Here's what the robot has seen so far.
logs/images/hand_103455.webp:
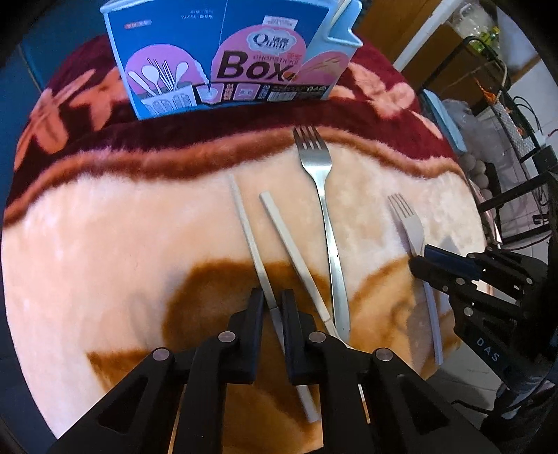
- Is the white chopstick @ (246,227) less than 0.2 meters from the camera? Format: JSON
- {"estimate": true}
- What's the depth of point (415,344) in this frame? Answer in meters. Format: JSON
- {"estimate_m": 0.138}
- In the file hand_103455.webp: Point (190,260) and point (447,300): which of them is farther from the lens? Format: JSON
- {"estimate": "point (447,300)"}
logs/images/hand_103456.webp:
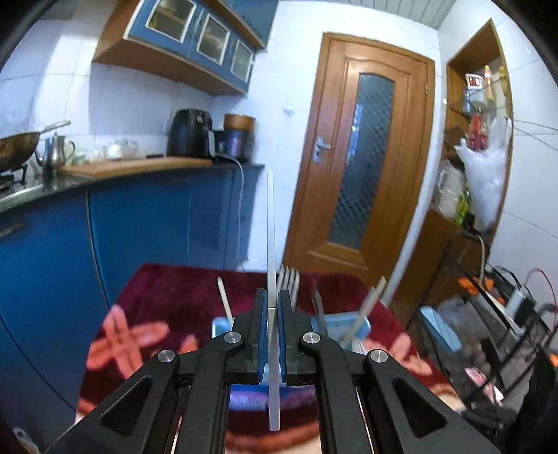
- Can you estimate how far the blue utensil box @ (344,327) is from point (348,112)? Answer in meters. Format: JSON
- {"estimate_m": 1.418}
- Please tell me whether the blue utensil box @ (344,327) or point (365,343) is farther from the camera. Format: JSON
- {"estimate": "point (365,343)"}
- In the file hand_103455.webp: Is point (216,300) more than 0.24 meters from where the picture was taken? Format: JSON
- {"estimate": false}
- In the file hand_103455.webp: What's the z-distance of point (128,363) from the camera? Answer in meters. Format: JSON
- {"estimate_m": 0.097}
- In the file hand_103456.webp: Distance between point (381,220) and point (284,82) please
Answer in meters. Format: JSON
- {"estimate_m": 1.207}
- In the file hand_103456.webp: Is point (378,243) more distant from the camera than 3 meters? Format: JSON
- {"estimate": false}
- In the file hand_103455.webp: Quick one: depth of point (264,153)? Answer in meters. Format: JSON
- {"estimate_m": 0.144}
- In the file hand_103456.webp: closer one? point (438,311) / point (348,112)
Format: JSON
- {"estimate": "point (438,311)"}
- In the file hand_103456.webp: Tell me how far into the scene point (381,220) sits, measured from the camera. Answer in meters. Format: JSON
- {"estimate_m": 1.377}
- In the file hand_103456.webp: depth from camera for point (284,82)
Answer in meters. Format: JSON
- {"estimate_m": 1.254}
